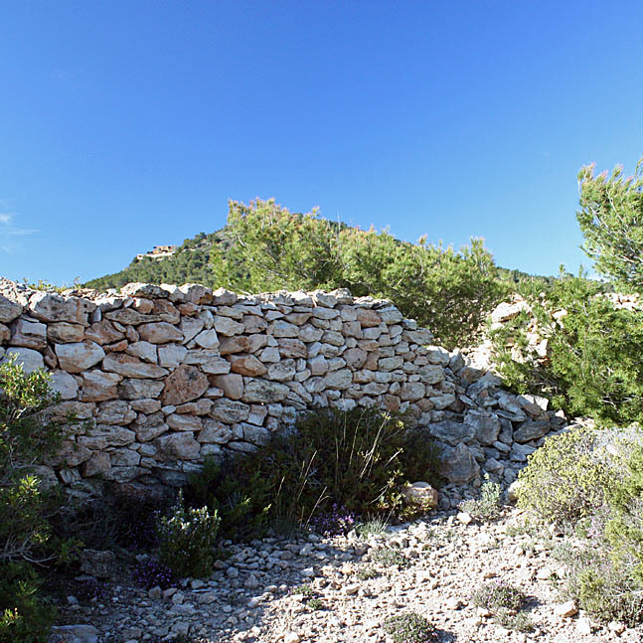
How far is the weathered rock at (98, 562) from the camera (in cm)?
375.0
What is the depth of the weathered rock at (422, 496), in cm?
522.7
